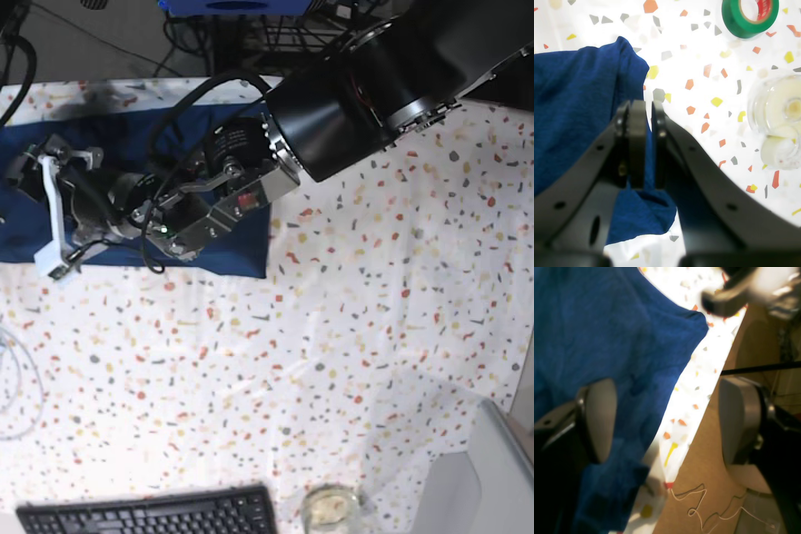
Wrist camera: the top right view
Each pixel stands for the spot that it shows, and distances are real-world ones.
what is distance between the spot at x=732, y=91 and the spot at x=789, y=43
about 8.8 cm
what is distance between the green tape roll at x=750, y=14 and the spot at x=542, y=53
about 20.5 cm
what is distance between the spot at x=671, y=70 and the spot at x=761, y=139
about 12.9 cm
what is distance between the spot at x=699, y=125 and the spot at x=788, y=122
about 9.5 cm
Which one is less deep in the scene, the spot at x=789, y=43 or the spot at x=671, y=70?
the spot at x=671, y=70
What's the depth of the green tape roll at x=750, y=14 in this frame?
about 21.9 cm
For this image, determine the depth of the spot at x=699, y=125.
about 21.5 cm
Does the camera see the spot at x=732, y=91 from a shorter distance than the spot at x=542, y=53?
no
